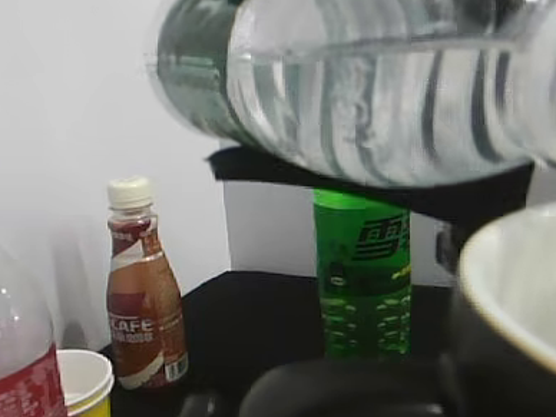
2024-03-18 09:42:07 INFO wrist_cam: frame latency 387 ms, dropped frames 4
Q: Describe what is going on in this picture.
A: Several drinks bottles and a paper cup are on a black surface in front of a pale wall, including a brown coffee bottle and a bright green bottle. A clear bottle of liquid is tilted on its side across the top of the view, close to the camera. A white rounded object is partly visible at the right edge, and part of a red-labelled bottle shows at the left.
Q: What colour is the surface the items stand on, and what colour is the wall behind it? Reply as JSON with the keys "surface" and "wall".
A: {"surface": "black", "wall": "white"}
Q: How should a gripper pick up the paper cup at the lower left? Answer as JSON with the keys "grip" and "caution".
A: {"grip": "hold the sides gently and keep it upright", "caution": "squeezing hard could crush it, and the bottles beside it could be knocked"}
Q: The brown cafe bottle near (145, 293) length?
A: 6.2 inches
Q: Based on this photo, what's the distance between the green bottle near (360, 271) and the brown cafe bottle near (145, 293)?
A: 6.2 inches
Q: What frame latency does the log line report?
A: 387 ms
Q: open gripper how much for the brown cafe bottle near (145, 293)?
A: 2.0 inches
